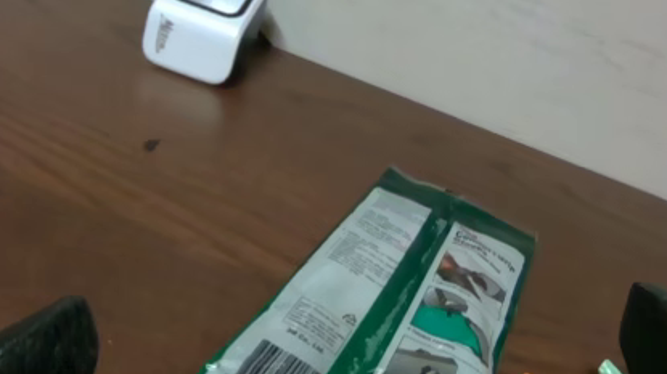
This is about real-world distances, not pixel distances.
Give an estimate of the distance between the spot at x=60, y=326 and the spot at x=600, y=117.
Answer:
0.60 m.
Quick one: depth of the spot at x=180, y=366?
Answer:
0.27 m.
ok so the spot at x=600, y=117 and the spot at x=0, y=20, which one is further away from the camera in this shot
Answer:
The spot at x=600, y=117.
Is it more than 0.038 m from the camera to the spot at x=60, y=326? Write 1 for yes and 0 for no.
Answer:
1
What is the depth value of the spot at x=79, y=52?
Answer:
0.48 m.
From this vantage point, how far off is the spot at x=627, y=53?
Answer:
0.52 m.
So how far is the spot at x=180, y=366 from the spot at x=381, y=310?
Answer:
0.12 m.
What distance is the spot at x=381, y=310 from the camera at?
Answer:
0.32 m.
